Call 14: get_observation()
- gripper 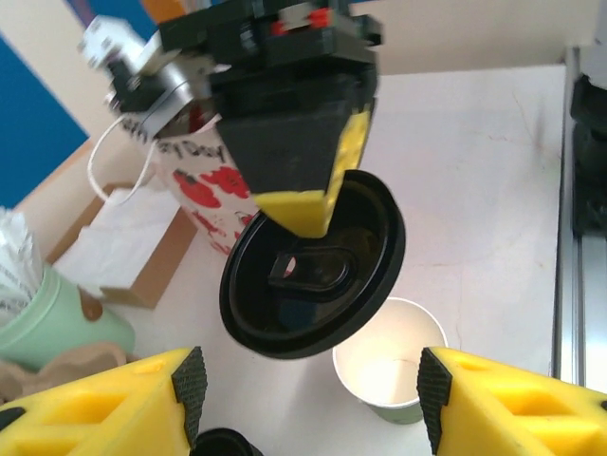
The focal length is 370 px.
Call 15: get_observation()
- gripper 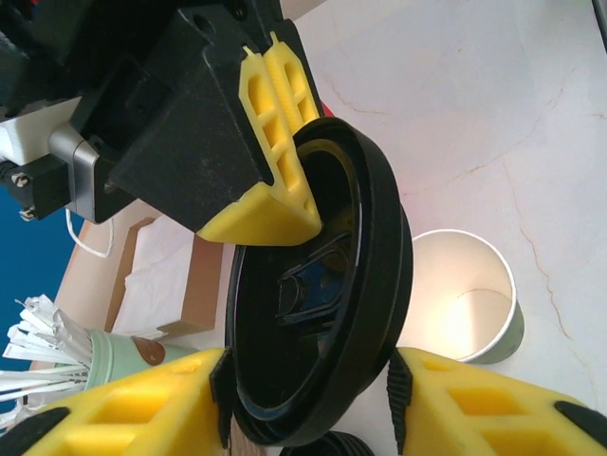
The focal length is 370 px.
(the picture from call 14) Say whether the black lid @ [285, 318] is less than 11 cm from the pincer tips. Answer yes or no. yes
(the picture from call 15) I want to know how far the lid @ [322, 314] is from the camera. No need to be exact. approx. 11 cm
